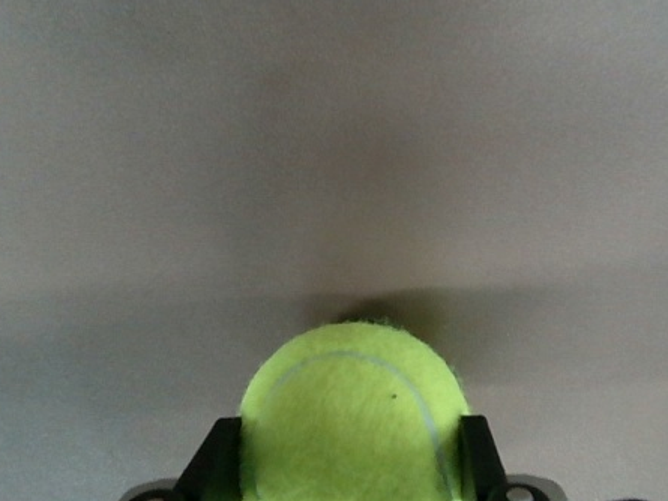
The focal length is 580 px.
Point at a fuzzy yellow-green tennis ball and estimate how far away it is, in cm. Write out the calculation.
Location: (353, 408)
Edge pixels: (242, 454), (457, 454)
Apparent size = 457 - 242 = 215 px
True size ≈ 5.2 cm
Depth = focal length * true size / apparent size = 580 * 5.2 / 215 = 14.0 cm
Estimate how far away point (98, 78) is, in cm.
15.2
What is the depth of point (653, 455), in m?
0.21
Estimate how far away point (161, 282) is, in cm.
18.1
